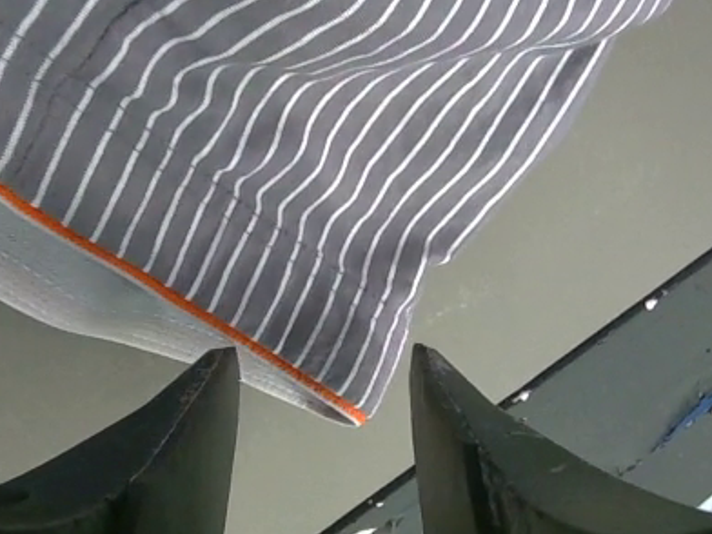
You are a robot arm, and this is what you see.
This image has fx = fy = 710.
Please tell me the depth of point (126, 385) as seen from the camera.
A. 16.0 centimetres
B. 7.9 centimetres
A. 16.0 centimetres
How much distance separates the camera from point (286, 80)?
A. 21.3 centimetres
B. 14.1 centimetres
B. 14.1 centimetres
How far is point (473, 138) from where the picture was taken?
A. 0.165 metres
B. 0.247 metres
A. 0.165 metres
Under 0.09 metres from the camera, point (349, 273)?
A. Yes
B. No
B. No
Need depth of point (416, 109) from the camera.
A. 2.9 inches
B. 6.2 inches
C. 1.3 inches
B. 6.2 inches
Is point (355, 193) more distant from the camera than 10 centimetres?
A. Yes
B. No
A. Yes
